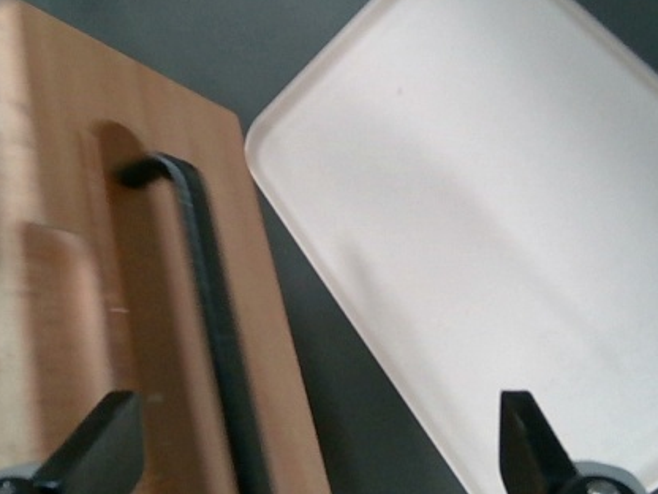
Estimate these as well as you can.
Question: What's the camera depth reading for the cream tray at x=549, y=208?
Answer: roughly 16.3 inches

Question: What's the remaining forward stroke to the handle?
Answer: roughly 3.2 inches

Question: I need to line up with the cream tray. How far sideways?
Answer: 5.6 inches right

